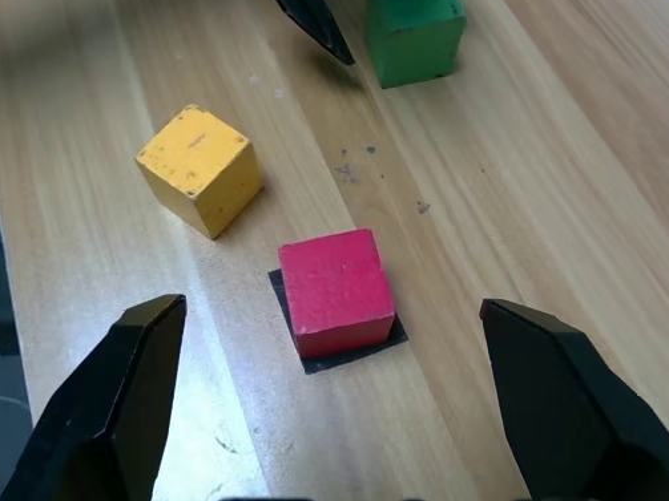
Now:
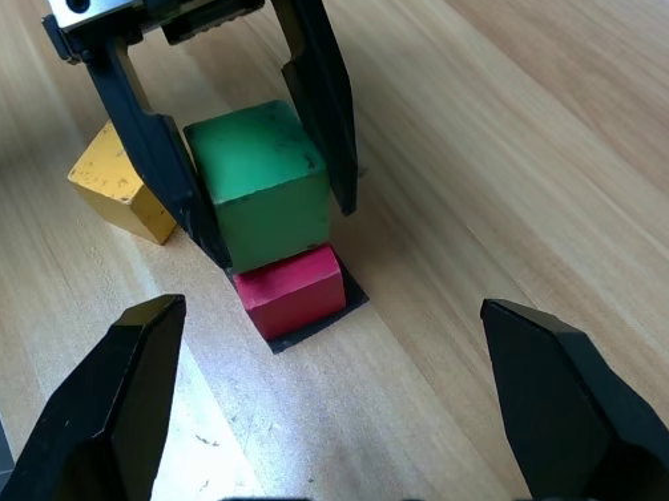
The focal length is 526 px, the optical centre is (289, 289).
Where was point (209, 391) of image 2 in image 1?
[236, 397]
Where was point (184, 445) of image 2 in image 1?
[202, 446]
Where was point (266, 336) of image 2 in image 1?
[302, 356]
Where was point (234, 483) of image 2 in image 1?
[246, 490]
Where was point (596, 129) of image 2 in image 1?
[662, 216]
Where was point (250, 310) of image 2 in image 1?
[298, 335]
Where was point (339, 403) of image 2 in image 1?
[362, 436]
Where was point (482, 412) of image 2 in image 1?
[497, 474]
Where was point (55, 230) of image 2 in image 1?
[107, 201]
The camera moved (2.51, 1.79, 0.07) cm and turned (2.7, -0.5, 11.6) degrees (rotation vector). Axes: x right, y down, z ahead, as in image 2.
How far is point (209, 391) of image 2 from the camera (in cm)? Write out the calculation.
In image 1: (236, 397)
Lens distortion: small
Corrected for the turn = (236, 397) rotated by (-2.7, 0.5, -11.6) degrees = (266, 431)
Disparity in x = 266 - 209 = 57 px
Pixels from centre = 266 - 289 = -23 px
Depth = (focal length × move right - pixels from centre × move ahead) / disparity = (526 × 2.51 - (-23) × 0.07) / 57 = (1320.26 - (-1.61)) / 57 = 1321.87 / 57 = 23.2 cm
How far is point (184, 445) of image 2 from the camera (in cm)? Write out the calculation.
In image 1: (202, 446)
Lens distortion: small
Corrected for the turn = (202, 446) rotated by (-2.7, 0.5, -11.6) degrees = (242, 487)
Disparity in x = 242 - 184 = 58 px
Pixels from centre = 242 - 289 = -47 px
Depth = (focal length × move right - pixels from centre × move ahead) / disparity = (526 × 2.51 - (-47) × 0.07) / 58 = (1320.26 - (-3.29)) / 58 = 1323.55 / 58 = 22.8 cm
